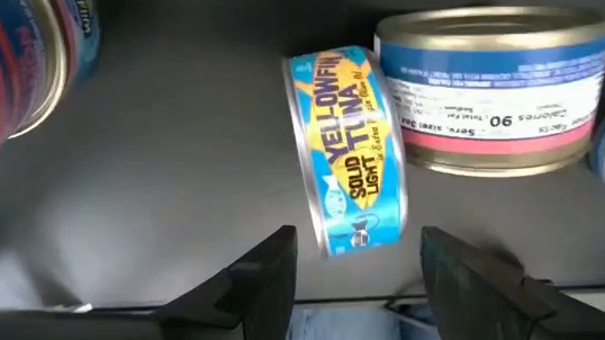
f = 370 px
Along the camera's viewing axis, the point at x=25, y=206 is 21.7 cm out.
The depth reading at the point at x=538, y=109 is 11.1 cm.
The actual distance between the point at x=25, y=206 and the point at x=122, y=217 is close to 5.4 cm.
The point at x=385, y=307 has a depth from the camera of 27.4 cm.
